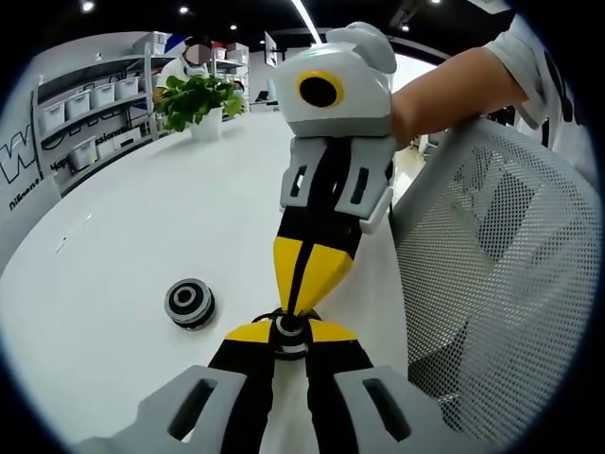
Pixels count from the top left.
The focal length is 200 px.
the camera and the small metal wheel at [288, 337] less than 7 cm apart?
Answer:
Nope.
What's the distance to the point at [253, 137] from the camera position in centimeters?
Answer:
64.0 cm.
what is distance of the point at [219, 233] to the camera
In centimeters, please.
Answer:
22.5 cm.
